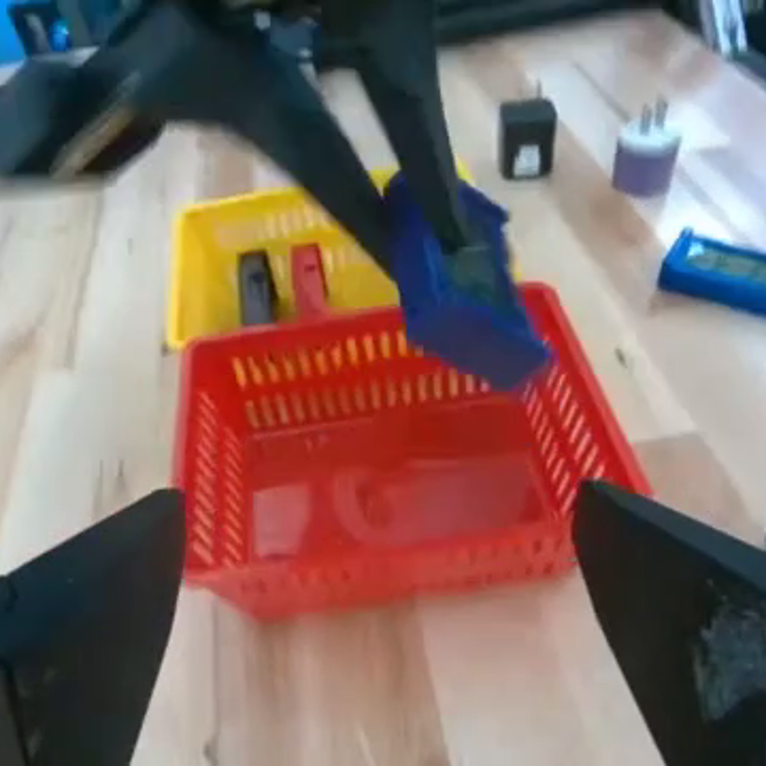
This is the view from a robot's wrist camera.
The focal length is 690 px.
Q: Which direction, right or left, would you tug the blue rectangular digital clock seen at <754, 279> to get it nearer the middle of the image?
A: left
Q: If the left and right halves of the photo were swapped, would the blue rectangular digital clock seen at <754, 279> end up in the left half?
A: yes
